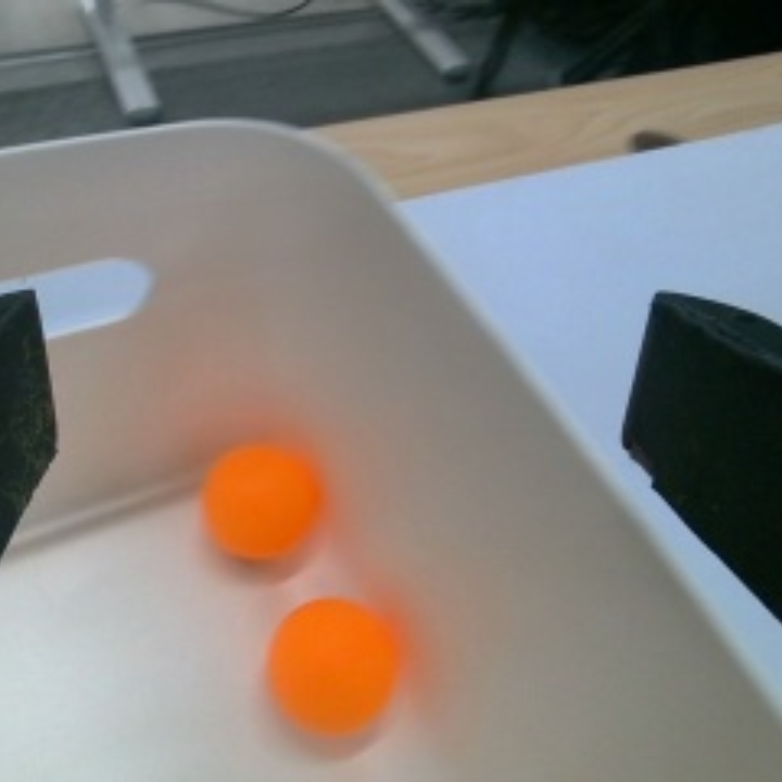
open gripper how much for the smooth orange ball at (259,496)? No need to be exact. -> It's about 4 centimeters across.
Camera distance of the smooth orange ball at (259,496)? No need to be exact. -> Maybe 24 centimeters.
